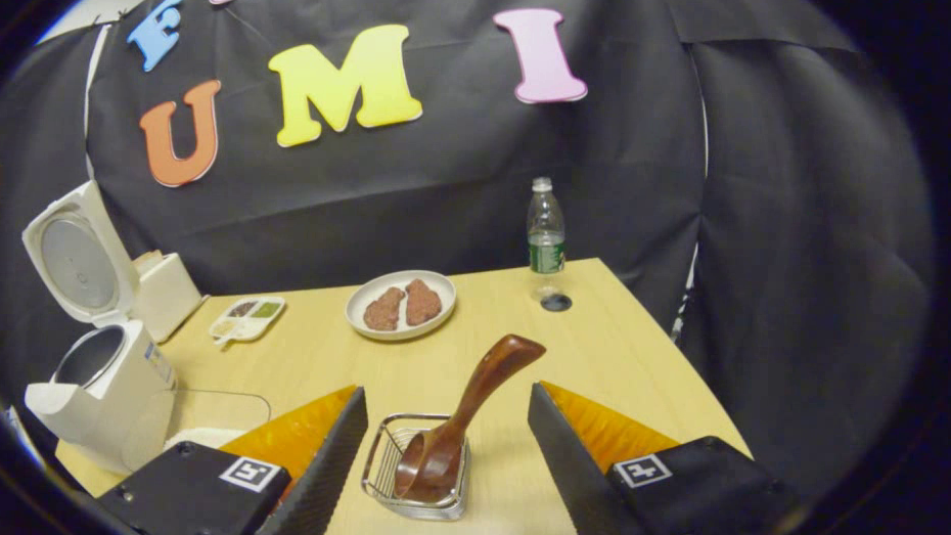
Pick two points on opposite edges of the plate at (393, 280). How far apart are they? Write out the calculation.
Physical span ≈ 20.2 cm
Edges: (346, 317), (457, 293)
Span in the image = √((457 - 346)² + (317 - 293)²) = 114 px
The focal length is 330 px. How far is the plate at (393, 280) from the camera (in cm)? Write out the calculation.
Distance = focal length × physical span / span in the image = 330 × 20.2 / 114 = 58.5 cm
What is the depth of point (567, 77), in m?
0.586
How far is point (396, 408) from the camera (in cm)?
35.9
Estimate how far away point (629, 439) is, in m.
0.084
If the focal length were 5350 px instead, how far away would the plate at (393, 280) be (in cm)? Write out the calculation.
Distance = focal length × physical span / span in the image = 5350 × 20.2 / 114 = 948.0 cm
